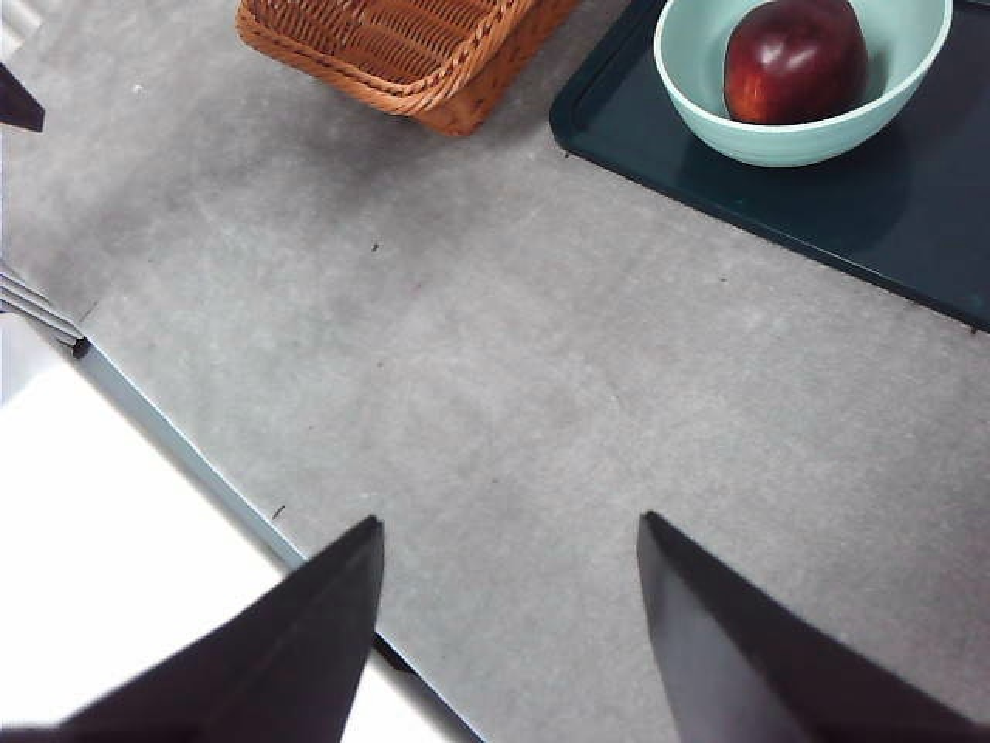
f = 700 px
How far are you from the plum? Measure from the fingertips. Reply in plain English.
The Euclidean distance from the gripper fingertips to the plum is 265 mm.

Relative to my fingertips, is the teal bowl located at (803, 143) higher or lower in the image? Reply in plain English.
In the image, the teal bowl located at (803, 143) appears higher than the fingertips.

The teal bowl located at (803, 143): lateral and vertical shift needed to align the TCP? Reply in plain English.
Getting the TCP in line with the teal bowl takes 122 mm to the right and 55 mm up.

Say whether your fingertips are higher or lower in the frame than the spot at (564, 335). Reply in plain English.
The fingertips are lower in the frame.

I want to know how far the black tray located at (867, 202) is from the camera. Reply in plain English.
Along the camera's viewing axis, the black tray is 320 mm out.

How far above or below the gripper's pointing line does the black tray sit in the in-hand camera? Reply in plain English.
In the end effector frame, the vertical misalignment between the approach axis and the black tray is 28 mm up.

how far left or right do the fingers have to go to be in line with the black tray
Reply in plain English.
The horizontal offset in the image from the tool tip to the black tray is 164 mm to the right.

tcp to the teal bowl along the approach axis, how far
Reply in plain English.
The along-axis distance from the fingertips to the teal bowl works out to 199 mm.

